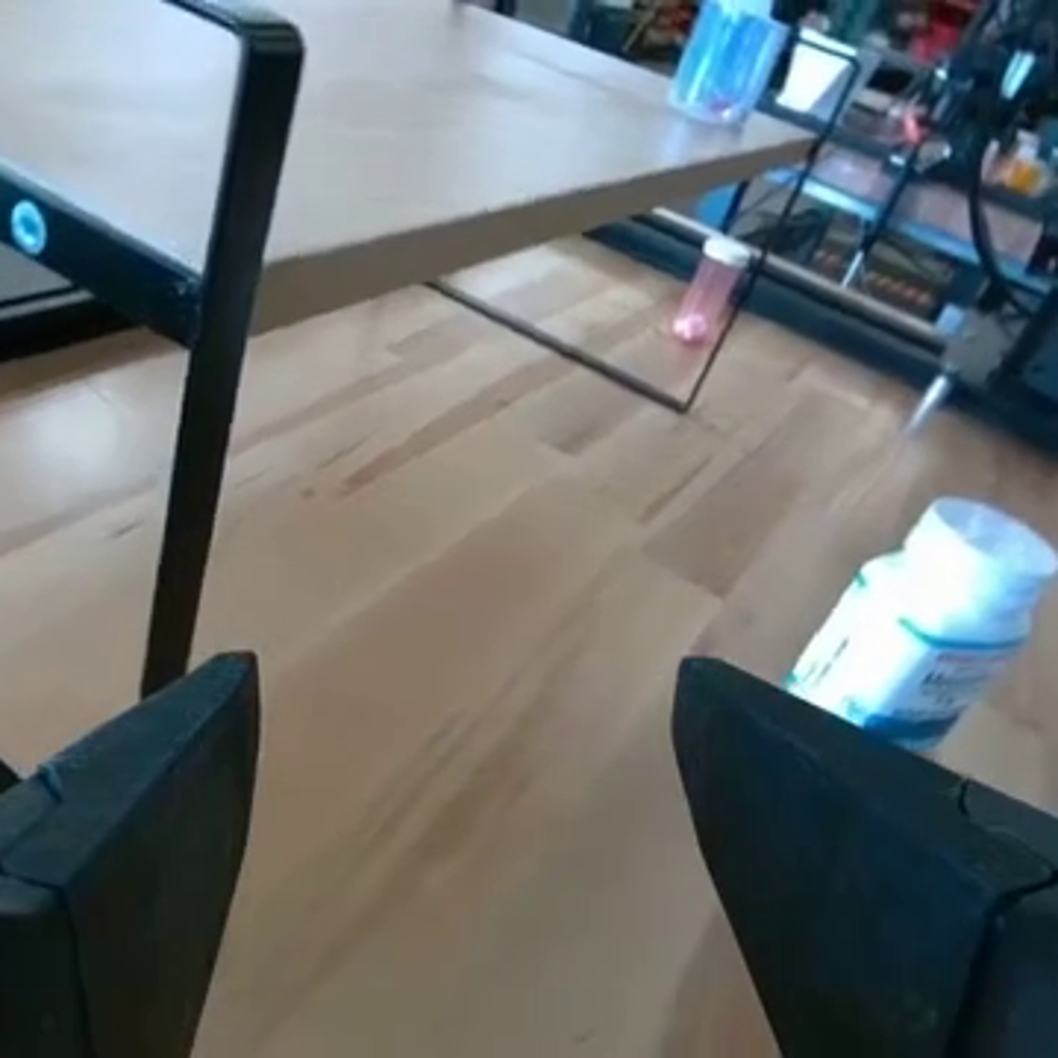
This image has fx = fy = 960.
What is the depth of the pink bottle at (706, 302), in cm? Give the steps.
Physical size ≈ 6.7 cm
Edges: (690, 342), (733, 238)
Apparent size = √((733 - 690)² + (342 - 238)²) = 113 px
Depth = focal length × physical size / apparent size = 960 × 6.7 / 113 = 56.9 cm
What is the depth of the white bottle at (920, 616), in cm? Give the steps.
Physical size ≈ 5.0 cm
Edges: (858, 573), (1000, 671)
Apparent size = √((1000 - 858)² + (671 - 573)²) = 173 px
Depth = focal length × physical size / apparent size = 960 × 5.0 / 173 = 27.7 cm
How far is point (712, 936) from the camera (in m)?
0.243
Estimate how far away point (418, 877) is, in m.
0.236
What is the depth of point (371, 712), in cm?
27.6
